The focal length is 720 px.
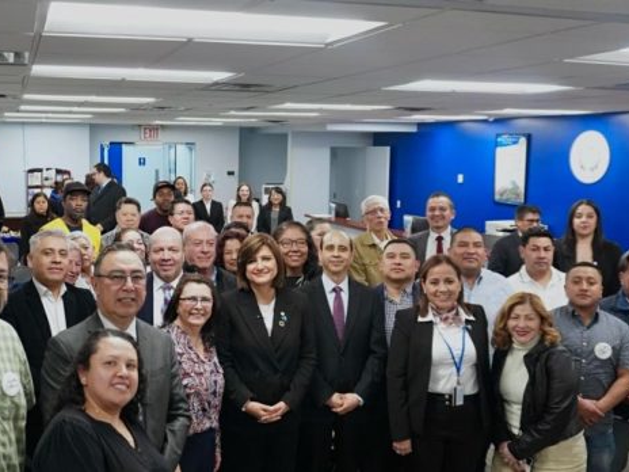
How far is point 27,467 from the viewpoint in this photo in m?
2.57

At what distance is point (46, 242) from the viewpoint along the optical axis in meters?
3.03

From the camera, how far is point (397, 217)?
14336 millimetres

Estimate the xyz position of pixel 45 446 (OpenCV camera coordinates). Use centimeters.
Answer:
(-77, 61, 203)

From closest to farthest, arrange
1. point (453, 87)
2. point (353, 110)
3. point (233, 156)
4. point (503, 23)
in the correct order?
point (503, 23), point (453, 87), point (353, 110), point (233, 156)

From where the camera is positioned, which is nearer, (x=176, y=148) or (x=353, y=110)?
(x=353, y=110)

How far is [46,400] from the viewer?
2.41m

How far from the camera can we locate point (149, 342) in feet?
8.66

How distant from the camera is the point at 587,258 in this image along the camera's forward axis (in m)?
4.70

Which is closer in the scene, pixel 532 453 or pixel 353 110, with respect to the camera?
pixel 532 453

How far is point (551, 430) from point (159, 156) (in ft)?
49.9

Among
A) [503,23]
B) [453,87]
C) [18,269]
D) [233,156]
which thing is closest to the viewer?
[503,23]

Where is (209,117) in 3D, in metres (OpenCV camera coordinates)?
(-1.67, -1.88, 11.34)

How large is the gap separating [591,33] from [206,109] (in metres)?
6.39

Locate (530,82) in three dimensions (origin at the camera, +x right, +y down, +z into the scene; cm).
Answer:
(154, -110, 528)

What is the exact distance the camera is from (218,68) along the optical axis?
15.1 feet

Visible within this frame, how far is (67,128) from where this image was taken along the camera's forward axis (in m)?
14.6

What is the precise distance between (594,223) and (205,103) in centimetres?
459

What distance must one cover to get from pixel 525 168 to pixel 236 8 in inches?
337

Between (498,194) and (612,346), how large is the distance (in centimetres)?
800

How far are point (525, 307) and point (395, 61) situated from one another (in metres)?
1.70

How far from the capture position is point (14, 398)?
2273 mm
